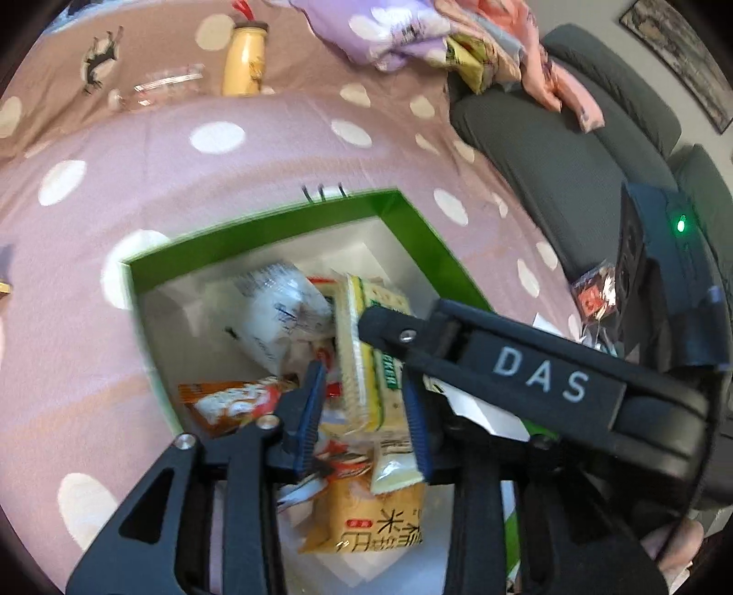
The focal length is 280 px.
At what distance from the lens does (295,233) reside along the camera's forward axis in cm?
18.1

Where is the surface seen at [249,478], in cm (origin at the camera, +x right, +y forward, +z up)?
(-2.7, 5.1, -4.2)

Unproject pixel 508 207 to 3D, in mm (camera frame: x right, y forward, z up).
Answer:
(301, 522, 196)

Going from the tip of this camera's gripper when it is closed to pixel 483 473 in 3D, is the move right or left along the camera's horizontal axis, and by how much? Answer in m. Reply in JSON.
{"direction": "right", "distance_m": 0.027}

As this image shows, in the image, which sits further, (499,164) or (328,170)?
(499,164)

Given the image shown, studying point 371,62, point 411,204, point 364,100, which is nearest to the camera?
point 411,204

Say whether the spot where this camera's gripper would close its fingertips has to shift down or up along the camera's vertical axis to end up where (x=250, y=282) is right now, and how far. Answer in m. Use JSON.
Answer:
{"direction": "up", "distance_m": 0.044}

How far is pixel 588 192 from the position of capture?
0.470 meters

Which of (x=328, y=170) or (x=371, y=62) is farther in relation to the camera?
(x=371, y=62)

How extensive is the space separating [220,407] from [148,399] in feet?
0.227

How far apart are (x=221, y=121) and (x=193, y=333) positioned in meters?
0.275

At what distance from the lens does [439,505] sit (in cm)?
16.8

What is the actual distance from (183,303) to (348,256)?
143mm

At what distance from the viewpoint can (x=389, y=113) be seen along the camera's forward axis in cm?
48.3

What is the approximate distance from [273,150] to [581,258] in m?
0.637

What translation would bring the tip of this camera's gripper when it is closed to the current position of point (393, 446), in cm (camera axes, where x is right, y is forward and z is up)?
(1.4, 0.8, -4.6)

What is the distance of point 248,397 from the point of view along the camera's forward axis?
120 mm

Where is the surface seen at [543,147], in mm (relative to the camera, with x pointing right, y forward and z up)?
(420, 502, 362)

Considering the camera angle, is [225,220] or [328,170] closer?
[225,220]

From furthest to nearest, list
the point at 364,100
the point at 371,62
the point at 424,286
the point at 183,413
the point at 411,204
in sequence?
the point at 364,100
the point at 371,62
the point at 424,286
the point at 411,204
the point at 183,413

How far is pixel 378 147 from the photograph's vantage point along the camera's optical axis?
0.375 meters

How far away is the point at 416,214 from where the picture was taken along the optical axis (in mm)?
204

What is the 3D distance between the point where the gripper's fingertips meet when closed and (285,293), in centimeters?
6.4

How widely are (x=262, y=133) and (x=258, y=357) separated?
0.907 ft

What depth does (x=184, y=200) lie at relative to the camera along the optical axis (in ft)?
0.657

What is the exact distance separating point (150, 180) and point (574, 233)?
74.5cm

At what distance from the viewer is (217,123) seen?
0.261 metres
